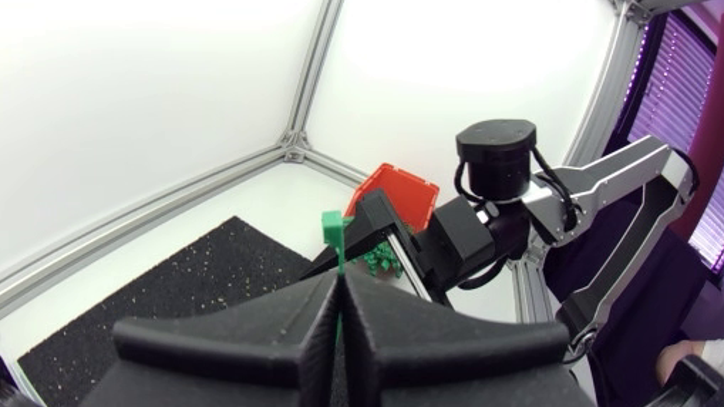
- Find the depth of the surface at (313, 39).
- 75.4 cm
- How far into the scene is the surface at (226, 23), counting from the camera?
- 47.2 cm
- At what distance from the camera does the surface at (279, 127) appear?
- 84.1 cm
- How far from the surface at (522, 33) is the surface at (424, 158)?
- 41.4 cm
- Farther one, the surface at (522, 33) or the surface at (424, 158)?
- the surface at (424, 158)
